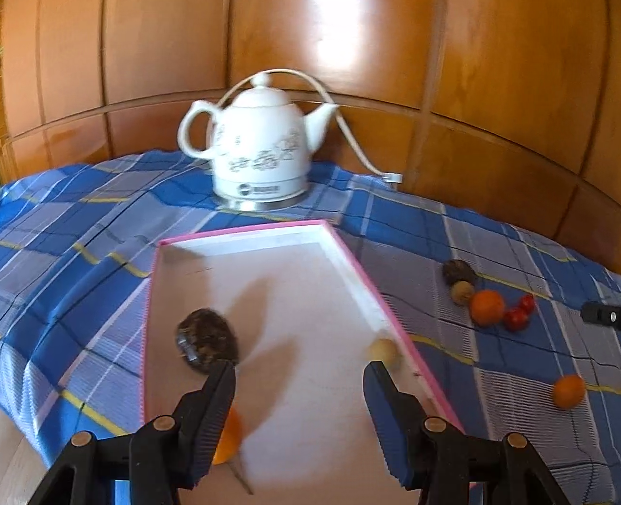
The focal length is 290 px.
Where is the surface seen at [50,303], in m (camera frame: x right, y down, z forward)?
(-0.283, 0.044, 0.223)

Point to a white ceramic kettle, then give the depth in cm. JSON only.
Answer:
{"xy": [260, 148], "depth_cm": 36.7}

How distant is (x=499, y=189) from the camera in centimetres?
50.0

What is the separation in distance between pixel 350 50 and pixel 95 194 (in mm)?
551

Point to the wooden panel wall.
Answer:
(491, 62)

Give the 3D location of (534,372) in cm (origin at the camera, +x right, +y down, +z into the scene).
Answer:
(23.5, 11.3, 21.9)

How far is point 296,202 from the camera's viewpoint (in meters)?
0.437

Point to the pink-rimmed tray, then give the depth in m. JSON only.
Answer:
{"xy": [397, 332], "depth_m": 0.211}

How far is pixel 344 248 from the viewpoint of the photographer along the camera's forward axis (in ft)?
0.970

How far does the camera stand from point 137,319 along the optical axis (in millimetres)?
231

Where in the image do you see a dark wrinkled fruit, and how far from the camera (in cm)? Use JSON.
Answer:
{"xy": [206, 341], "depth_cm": 18.4}

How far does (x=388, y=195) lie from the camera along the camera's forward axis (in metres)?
0.504

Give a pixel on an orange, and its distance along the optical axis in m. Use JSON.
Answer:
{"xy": [228, 444], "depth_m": 0.130}

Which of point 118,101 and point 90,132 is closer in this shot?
point 118,101

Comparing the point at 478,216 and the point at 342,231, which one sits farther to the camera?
the point at 478,216

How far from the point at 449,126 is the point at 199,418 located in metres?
0.575

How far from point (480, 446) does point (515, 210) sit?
24.05 inches

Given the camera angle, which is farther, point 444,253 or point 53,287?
point 444,253

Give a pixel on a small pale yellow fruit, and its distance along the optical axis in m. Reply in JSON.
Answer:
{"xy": [383, 351], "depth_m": 0.202}

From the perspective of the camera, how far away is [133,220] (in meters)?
0.361

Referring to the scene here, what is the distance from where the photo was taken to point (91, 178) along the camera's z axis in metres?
0.533

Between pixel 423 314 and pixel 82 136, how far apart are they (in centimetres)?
96.0

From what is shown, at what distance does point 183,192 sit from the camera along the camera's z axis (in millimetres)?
445
